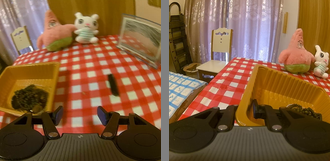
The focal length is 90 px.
> What's the depth to point column 198, row 48? Roughly is fine.
1.56 m
> Quick check: how far is the white chair at column 221, row 46 from point column 218, row 50? Roughly is fine.
0.09 m
> Tell me how far into the scene the yellow plastic tray at column 289, row 80 sits, measured from the camera. Roughly is fine.
0.24 m
> What distance is point column 218, row 50 from the camera at? Roughly is fine.
1.38 m
> Which is at less depth: point column 311, row 46 or the white chair at column 221, row 46?
Point column 311, row 46
> Distance of point column 250, row 12 from the lens? Roughly is fine.
1.09 m
> Estimate how far from the lens point column 319, row 63 is. Roughly is fine.
0.41 m
> So how far away from us is point column 196, row 94 in this picture? Roughly is fine.
0.69 m
